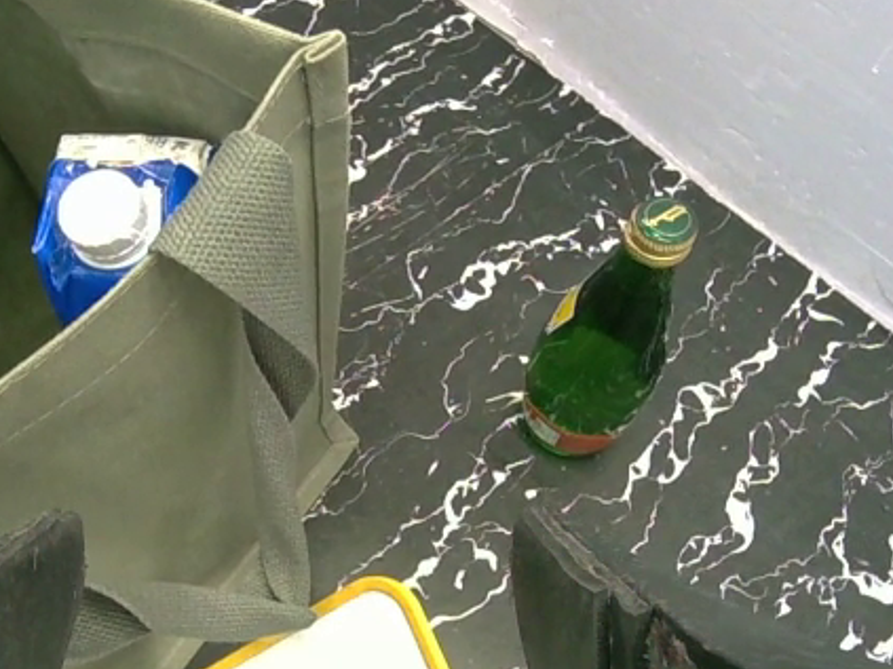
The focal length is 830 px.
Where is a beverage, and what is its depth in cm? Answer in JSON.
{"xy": [598, 359], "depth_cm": 40.9}
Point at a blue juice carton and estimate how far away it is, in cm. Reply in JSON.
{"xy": [115, 184], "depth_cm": 28.5}
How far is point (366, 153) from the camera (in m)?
0.601
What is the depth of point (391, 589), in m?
0.323
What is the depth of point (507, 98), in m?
0.622
